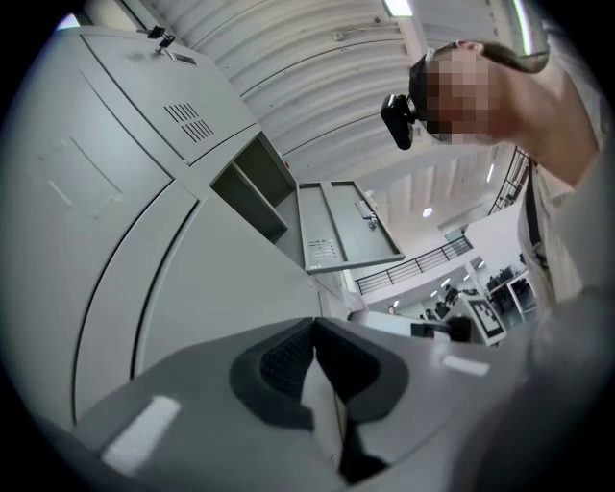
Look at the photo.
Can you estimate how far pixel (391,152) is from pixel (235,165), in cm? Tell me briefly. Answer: 188.7 cm
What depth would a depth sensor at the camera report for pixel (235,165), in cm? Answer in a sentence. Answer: Its depth is about 29.9 cm.
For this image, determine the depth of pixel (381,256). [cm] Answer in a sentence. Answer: It's 34.5 cm away.
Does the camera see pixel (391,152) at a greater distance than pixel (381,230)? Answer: Yes
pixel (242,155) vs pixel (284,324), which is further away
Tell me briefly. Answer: Pixel (242,155), I'd say.
